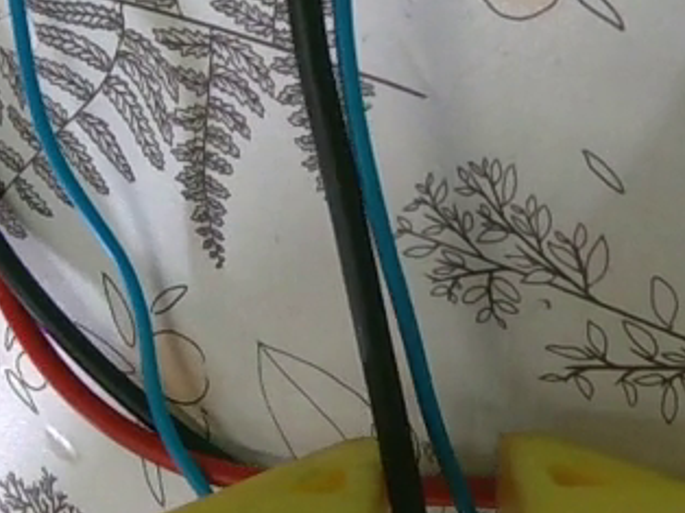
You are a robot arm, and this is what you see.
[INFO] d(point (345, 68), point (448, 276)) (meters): 0.03
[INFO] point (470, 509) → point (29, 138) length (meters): 0.07
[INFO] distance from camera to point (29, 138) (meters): 0.12
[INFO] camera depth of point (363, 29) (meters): 0.09
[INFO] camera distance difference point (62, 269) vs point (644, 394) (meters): 0.03
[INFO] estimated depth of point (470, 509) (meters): 0.10
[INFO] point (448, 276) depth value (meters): 0.10
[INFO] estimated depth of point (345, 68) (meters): 0.08
